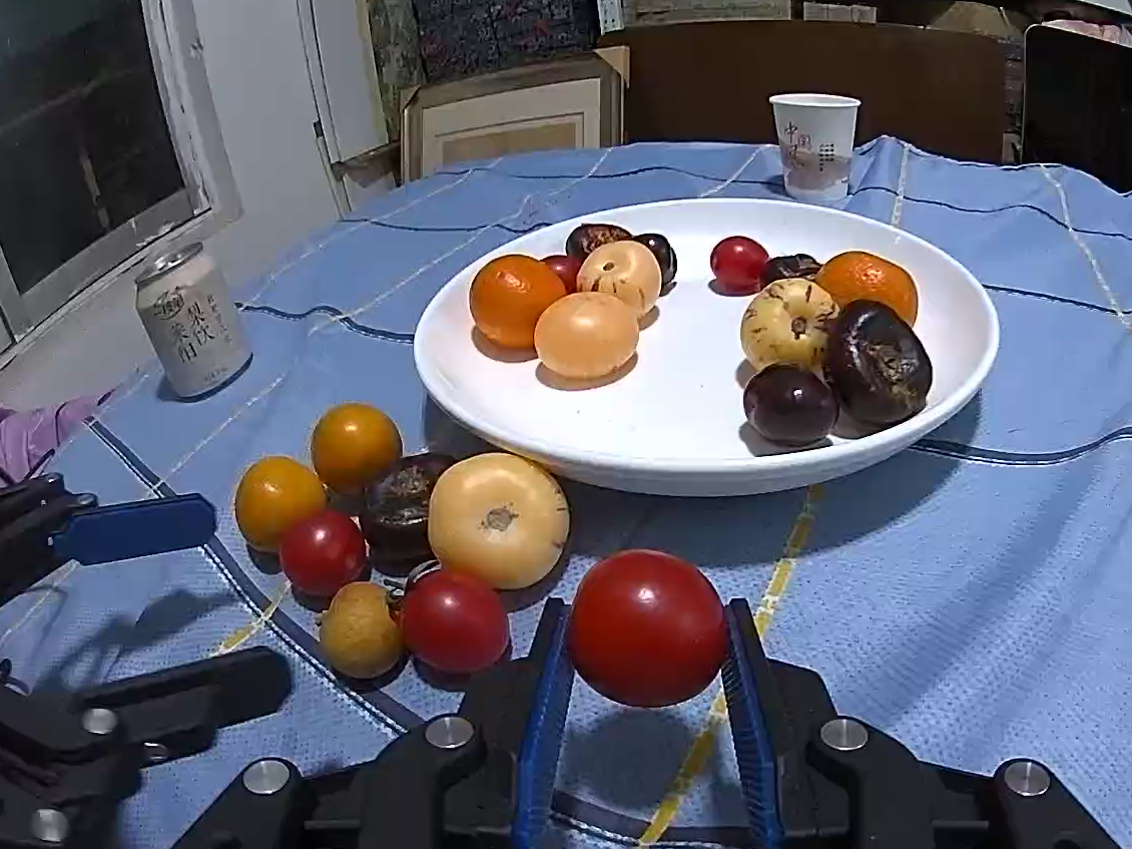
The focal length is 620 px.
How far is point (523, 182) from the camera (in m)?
0.572
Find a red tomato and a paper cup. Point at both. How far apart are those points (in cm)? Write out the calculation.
Red tomato: at (646, 625), depth ≈ 10.4 cm
Paper cup: at (814, 145), depth ≈ 42.3 cm
Offset in the image plane ≈ 30.3 cm
Depth offset = 42.3 - 10.4 = 31.9 cm
Total distance = √(offset in the image plane² + depth offset²) = √(30.3² + 31.9²) = 44.0 cm
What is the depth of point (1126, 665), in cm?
13.6
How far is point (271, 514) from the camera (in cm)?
19.3
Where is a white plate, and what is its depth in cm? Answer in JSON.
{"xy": [965, 370], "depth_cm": 20.4}
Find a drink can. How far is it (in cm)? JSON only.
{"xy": [192, 334], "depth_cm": 30.0}
